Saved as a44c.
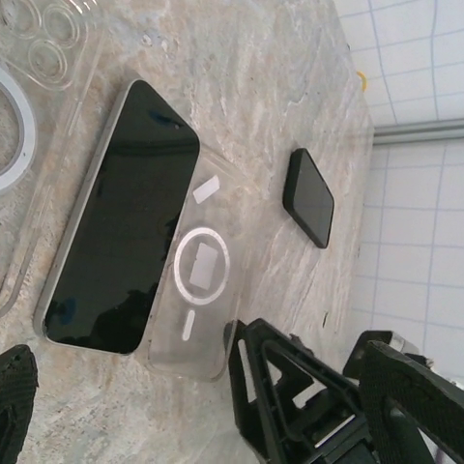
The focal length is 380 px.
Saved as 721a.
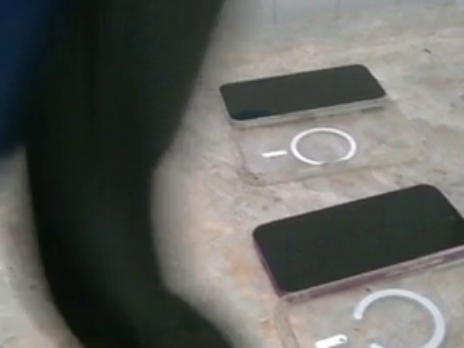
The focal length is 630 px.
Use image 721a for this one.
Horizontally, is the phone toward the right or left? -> right
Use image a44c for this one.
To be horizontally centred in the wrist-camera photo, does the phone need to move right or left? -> right
